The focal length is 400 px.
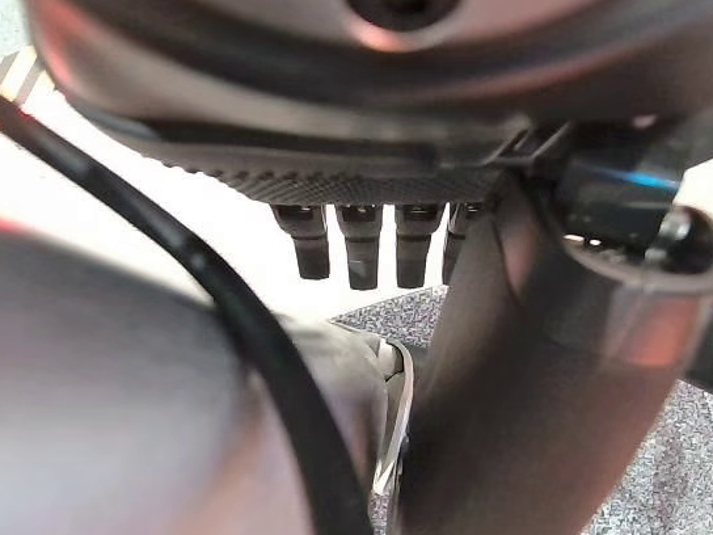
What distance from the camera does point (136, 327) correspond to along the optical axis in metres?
0.065

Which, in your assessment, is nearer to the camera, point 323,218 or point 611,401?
point 611,401

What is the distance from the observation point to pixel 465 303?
74 millimetres

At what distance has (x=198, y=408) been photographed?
6.5 centimetres

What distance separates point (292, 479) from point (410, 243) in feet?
0.306

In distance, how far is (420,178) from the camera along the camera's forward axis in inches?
2.84

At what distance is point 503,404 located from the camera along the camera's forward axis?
6.6 cm

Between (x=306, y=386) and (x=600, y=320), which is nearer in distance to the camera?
(x=600, y=320)

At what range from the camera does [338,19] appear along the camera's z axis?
1.88 inches

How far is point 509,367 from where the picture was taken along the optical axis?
0.209 ft

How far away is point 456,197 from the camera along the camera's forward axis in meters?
0.079

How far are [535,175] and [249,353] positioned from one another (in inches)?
2.35

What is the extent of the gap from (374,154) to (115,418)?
53 millimetres

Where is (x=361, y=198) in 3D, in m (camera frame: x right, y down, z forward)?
(0.001, -0.014, 0.085)

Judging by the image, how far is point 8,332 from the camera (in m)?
0.057

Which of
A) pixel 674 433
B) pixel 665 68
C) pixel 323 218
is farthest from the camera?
pixel 674 433

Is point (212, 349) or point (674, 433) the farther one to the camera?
point (674, 433)

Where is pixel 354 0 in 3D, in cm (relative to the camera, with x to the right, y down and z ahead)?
(0.0, -2.9, 4.6)

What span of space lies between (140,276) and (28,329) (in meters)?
0.018

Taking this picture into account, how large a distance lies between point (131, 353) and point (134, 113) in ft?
0.113

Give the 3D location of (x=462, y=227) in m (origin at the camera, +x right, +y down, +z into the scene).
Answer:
(0.034, -0.013, 0.126)

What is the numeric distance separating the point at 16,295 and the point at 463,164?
7.0cm

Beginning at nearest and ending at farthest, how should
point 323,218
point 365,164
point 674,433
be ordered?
point 365,164 → point 323,218 → point 674,433
